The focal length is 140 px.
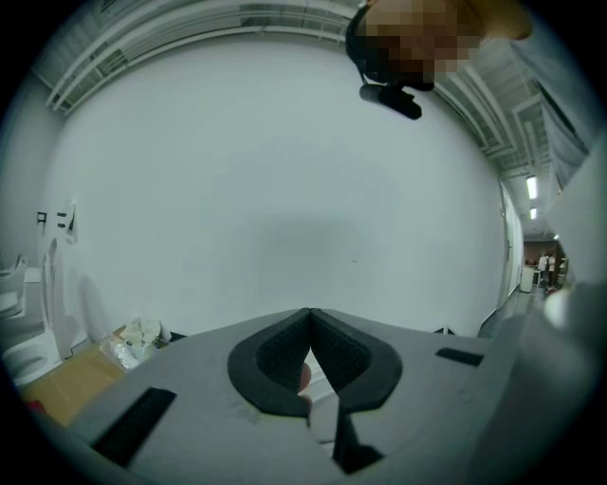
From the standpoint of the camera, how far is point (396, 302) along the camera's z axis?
52.4 centimetres

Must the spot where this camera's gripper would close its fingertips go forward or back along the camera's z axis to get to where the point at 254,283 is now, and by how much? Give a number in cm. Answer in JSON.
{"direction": "forward", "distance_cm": 32.3}

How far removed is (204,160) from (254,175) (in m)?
0.204

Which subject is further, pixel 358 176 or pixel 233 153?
pixel 358 176

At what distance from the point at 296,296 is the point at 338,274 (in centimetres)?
16.2

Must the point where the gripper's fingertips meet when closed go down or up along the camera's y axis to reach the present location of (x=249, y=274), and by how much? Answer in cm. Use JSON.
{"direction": "down", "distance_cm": 5.4}

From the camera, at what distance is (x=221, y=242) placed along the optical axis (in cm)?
41.8

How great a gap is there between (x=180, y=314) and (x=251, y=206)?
470mm

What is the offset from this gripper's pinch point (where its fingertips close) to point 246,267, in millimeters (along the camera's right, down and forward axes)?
(-195, 32, 320)

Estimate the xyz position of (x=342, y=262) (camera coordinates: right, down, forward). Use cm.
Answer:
(13.2, 7.8, 48.6)

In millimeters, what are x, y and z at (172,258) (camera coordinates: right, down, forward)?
(-455, 60, 383)

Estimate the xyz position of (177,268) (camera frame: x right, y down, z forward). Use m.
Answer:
(-0.432, 0.095, 0.387)

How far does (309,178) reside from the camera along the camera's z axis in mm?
472

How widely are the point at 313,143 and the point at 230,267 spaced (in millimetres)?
529

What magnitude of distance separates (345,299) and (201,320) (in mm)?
520

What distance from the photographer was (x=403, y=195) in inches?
21.41

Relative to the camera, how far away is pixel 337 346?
7.6 cm

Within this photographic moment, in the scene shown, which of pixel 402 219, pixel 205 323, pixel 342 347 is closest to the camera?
pixel 342 347

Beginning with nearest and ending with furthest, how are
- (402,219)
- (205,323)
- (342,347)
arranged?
(342,347) → (205,323) → (402,219)

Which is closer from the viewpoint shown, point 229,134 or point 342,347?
point 342,347

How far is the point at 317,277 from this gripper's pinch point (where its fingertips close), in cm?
36.7

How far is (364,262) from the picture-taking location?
0.501m

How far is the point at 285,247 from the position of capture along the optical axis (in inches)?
17.85

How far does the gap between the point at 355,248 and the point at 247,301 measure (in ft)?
1.353

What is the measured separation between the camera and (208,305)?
40.4cm

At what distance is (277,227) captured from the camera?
45.0 cm

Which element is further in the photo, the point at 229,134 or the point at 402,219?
the point at 402,219
